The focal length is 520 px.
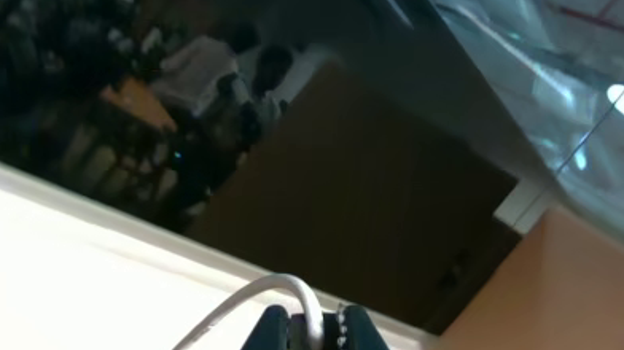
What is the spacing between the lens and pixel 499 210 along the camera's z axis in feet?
3.502

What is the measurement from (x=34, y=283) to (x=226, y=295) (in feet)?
0.781

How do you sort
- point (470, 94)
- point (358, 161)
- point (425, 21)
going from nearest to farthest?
point (425, 21)
point (358, 161)
point (470, 94)

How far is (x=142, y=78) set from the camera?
54.5cm

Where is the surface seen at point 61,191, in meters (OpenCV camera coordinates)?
(-0.256, 0.017, 0.531)

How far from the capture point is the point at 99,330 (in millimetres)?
606

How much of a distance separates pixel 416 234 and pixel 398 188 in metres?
0.134

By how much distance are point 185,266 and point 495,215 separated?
0.684m

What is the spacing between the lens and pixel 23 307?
1.763 feet

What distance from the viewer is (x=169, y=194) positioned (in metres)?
0.633

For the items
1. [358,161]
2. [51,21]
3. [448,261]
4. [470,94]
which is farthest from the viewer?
[448,261]

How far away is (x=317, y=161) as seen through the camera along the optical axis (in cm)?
73.6

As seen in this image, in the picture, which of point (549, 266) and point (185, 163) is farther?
point (549, 266)

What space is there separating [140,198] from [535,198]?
841mm

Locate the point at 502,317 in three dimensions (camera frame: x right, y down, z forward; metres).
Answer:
(0.369, 0.276, 1.011)

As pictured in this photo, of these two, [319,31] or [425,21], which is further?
[425,21]

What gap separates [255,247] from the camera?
2.470ft

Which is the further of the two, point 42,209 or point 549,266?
point 549,266

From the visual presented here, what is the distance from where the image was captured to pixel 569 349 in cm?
91.5

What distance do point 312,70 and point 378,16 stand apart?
4.39 inches

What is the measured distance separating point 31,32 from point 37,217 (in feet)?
0.569

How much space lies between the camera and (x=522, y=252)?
3.375 feet

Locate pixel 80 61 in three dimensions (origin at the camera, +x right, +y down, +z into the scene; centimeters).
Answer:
(-22.7, -11.2, 50.3)
